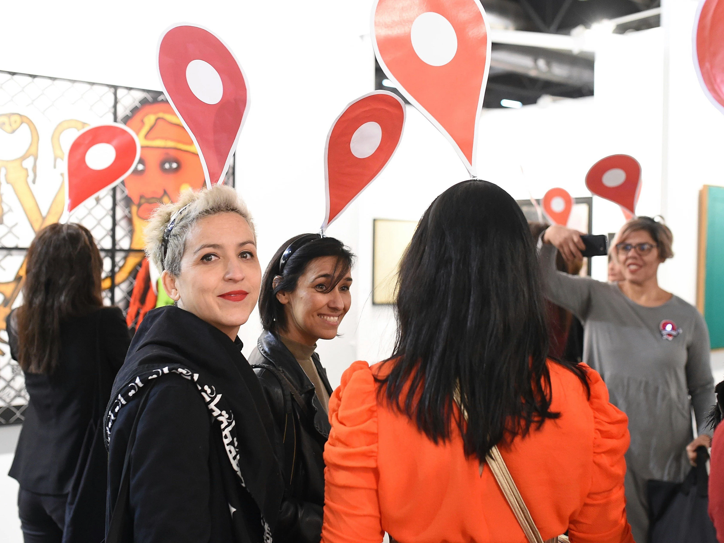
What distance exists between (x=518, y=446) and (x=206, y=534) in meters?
0.56

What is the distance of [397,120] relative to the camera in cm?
230

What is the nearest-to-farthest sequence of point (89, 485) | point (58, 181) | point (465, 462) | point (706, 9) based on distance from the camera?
point (465, 462) < point (706, 9) < point (89, 485) < point (58, 181)

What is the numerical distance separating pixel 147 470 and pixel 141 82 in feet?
8.85

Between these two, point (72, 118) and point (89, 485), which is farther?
point (72, 118)

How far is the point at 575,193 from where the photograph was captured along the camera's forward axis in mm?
4442

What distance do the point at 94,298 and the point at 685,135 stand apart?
10.4 feet

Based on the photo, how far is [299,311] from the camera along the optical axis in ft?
6.10

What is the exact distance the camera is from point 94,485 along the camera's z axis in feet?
6.99

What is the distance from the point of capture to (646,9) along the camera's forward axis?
5.61 metres

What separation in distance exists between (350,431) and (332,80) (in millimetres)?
3145

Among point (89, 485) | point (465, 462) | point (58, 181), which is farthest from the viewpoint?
point (58, 181)

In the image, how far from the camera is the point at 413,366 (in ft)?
3.45

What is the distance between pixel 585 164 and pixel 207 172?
3250 millimetres

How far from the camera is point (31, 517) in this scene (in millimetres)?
2302

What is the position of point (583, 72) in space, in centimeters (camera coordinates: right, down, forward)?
(207, -185, 567)

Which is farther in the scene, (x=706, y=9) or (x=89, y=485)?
(x=89, y=485)

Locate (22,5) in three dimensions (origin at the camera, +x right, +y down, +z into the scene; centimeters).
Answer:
(-165, -129, 297)

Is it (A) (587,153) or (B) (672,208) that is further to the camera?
(A) (587,153)

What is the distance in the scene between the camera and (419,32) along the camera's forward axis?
1.71 m

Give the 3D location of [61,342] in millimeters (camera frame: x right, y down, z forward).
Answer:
(-1115, 263, 2268)

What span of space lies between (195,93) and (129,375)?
1.09 m

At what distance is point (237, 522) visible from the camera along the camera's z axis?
1148mm
